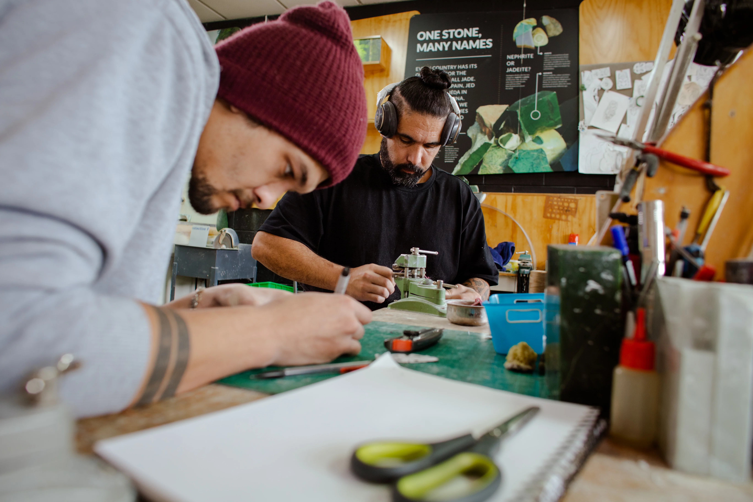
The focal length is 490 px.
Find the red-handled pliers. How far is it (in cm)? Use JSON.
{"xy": [671, 156], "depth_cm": 53.0}
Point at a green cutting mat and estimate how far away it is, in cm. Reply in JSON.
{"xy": [449, 364], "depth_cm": 68.4}
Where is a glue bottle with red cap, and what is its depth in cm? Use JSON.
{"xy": [635, 390], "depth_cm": 44.8}
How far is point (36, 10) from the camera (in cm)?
46.2
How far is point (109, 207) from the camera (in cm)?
43.8
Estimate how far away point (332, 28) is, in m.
0.714
